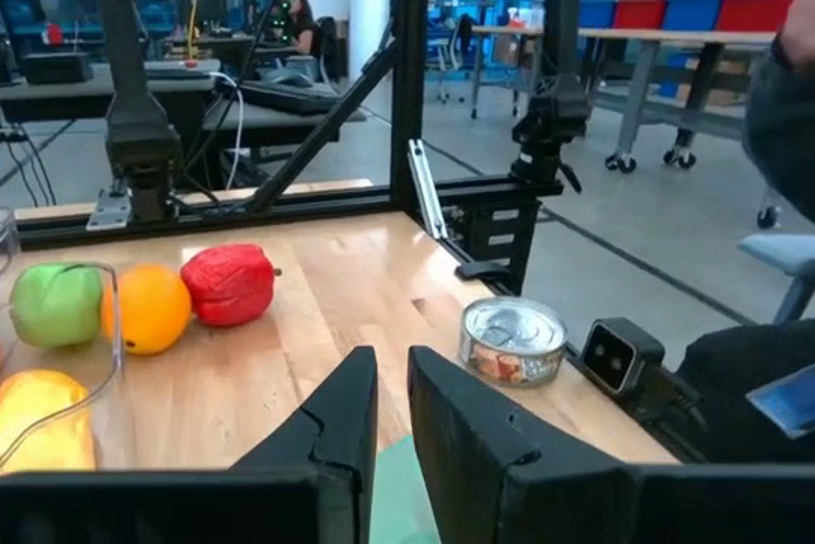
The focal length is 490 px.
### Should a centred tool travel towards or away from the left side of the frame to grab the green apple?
Towards

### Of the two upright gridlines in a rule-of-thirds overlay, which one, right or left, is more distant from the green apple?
Right

